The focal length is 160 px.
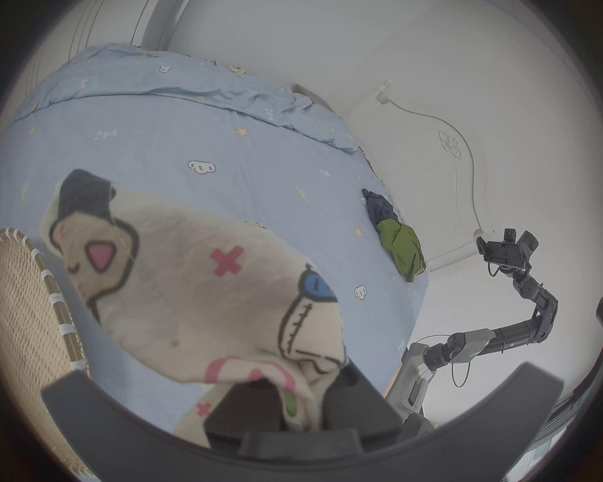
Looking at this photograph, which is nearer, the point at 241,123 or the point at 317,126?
the point at 241,123

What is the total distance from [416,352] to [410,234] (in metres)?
0.483

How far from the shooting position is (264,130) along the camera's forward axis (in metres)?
0.448

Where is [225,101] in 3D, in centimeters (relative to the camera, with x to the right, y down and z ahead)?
(-23.1, -42.6, 37.3)

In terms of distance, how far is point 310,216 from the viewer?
0.398 m

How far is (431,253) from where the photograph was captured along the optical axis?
3.002 feet

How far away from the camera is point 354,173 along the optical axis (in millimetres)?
768

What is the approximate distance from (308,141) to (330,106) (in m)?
1.298

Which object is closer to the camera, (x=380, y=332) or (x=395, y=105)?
(x=380, y=332)

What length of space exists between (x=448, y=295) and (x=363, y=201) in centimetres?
80.7

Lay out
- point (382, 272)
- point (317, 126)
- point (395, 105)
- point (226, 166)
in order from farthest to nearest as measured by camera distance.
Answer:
point (395, 105)
point (317, 126)
point (382, 272)
point (226, 166)

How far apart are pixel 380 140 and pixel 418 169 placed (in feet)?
1.234

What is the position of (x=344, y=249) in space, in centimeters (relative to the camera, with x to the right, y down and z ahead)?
(11.5, 2.2, 42.7)

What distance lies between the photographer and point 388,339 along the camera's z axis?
38.5 centimetres

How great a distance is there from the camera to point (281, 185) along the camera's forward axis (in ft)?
1.251

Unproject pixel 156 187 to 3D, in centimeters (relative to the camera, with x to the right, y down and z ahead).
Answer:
(-22.9, -8.5, 19.9)

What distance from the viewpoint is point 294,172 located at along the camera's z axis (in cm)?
44.0

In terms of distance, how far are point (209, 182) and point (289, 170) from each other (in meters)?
0.231

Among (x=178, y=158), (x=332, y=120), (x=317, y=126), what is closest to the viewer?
(x=178, y=158)

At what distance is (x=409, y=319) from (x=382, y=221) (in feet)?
1.306

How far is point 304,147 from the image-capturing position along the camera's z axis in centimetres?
55.0

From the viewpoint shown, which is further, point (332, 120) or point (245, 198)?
point (332, 120)

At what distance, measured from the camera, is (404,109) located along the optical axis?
855mm
